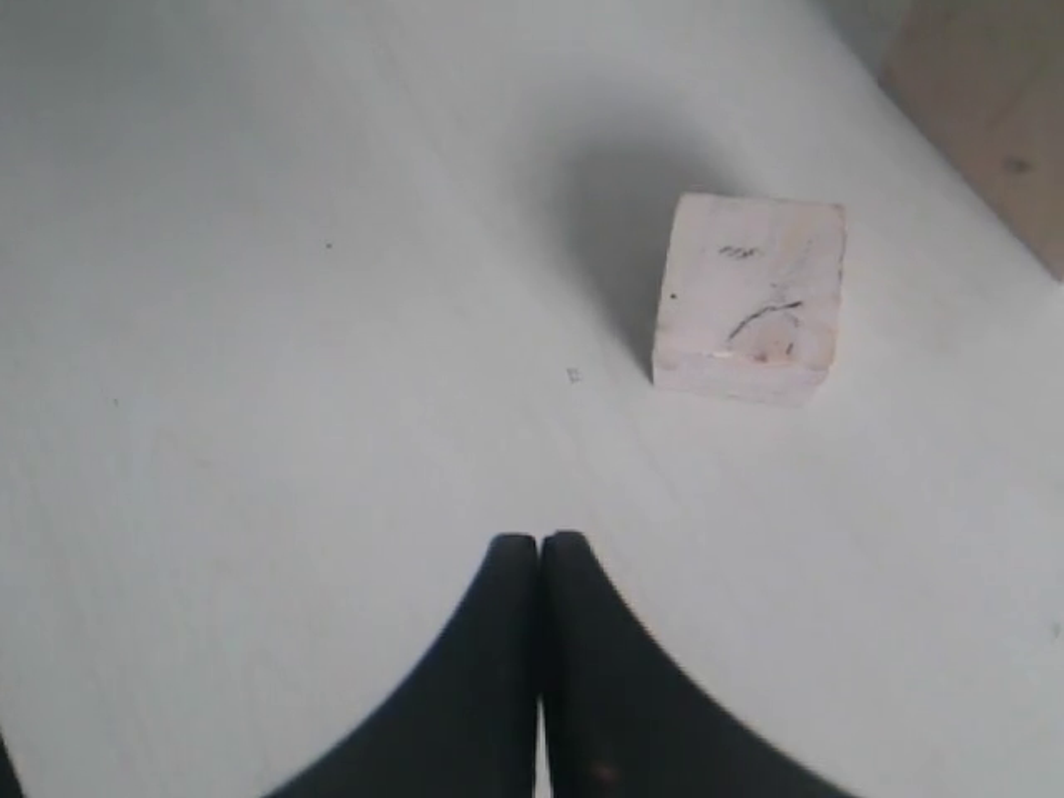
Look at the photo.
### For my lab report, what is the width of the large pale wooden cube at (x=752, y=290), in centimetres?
approximately 4.0 cm

